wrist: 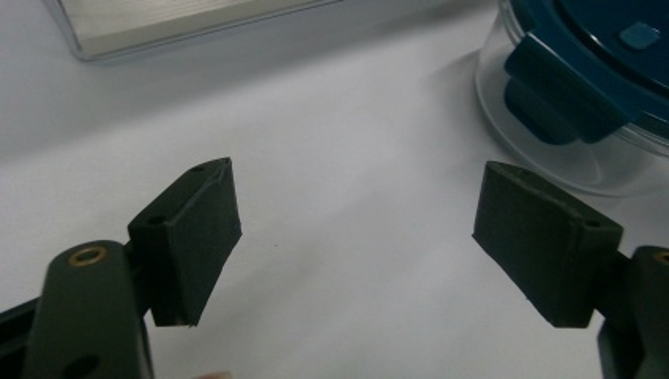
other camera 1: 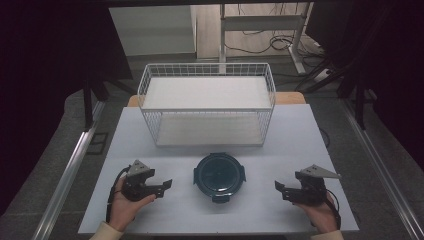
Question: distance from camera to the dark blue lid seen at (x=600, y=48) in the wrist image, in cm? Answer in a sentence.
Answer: In camera coordinates, the dark blue lid seen at (x=600, y=48) in the wrist image has a depth of 14.2 centimeters.

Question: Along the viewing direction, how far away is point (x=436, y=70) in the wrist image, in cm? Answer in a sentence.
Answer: In camera coordinates, point (x=436, y=70) in the wrist image has a depth of 22.3 centimeters.

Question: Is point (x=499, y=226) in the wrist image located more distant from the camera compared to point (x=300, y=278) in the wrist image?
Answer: No.

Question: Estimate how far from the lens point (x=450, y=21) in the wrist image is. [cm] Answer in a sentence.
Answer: The camera is separated from point (x=450, y=21) in the wrist image by 25.4 centimeters.

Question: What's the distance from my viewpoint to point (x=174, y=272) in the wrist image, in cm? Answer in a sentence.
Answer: Point (x=174, y=272) in the wrist image appears at a camera distance of 7.2 centimeters.

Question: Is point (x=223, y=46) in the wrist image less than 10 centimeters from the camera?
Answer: No.

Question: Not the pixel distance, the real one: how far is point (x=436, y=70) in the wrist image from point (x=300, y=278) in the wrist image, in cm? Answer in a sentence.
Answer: Taking depth into account, point (x=436, y=70) in the wrist image and point (x=300, y=278) in the wrist image are 16.2 centimeters apart.

